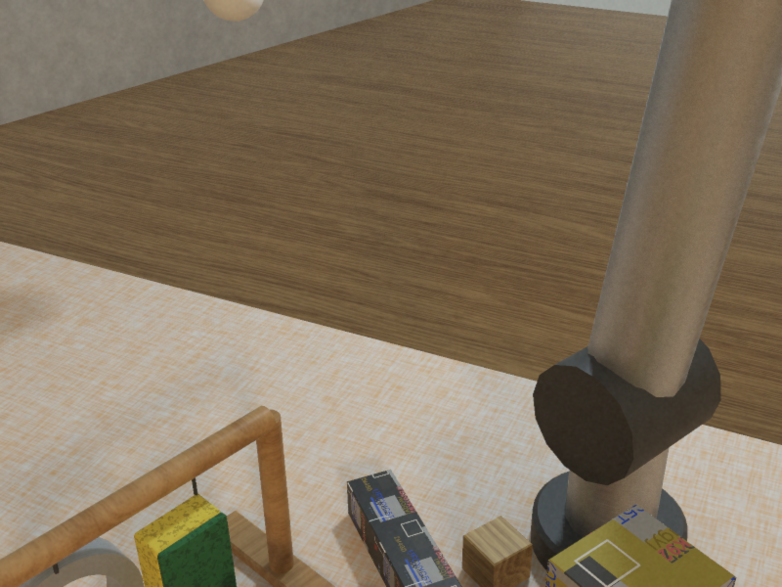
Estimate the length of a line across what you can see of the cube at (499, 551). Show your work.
True span ≈ 5.7 cm
Edge pixels: (462, 551), (532, 551)
Apparent span = 532 - 462 = 70 px
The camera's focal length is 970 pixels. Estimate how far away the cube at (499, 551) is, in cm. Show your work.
Distance from the camera = focal length × true span / apparent span = 970 × 5.7 / 70 = 79.0 cm
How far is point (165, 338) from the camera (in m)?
1.122
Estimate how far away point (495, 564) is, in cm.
77.1
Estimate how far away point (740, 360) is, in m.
2.318
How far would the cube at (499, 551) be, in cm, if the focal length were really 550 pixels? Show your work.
Distance from the camera = focal length × true span / apparent span = 550 × 5.7 / 70 = 44.8 cm
